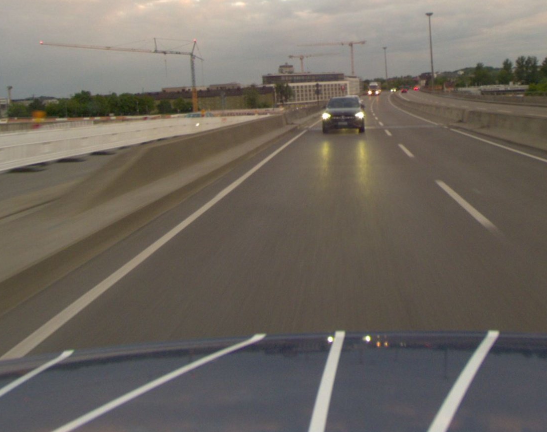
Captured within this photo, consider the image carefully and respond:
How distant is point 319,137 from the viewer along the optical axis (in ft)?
60.2

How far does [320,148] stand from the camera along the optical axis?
14.6 metres

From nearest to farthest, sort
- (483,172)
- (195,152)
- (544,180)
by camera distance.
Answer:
(544,180) < (483,172) < (195,152)

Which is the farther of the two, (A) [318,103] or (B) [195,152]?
(A) [318,103]

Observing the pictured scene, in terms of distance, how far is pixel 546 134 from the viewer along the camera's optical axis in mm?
11857

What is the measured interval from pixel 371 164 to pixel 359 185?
2.64 m

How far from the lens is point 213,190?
28.9 ft

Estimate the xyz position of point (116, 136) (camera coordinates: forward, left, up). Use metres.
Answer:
(18.60, 5.98, 3.18)

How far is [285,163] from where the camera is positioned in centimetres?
1176

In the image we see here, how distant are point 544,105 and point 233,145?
2860cm

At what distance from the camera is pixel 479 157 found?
11.1 meters

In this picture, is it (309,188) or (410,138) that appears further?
(410,138)

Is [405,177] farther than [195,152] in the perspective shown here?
No

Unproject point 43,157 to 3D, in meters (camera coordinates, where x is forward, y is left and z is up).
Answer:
(14.22, 6.51, 1.81)

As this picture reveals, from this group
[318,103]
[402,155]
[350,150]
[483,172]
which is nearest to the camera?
[483,172]

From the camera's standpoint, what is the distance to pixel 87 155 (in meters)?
16.4

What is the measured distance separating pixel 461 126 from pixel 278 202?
15589 mm

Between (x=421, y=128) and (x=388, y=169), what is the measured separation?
39.0 feet

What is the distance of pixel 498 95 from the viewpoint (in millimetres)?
44147

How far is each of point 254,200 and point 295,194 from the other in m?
0.74

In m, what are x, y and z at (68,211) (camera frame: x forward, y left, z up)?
(6.29, 2.51, 0.12)

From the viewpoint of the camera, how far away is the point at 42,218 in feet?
22.5

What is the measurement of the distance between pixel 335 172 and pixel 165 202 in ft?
14.1
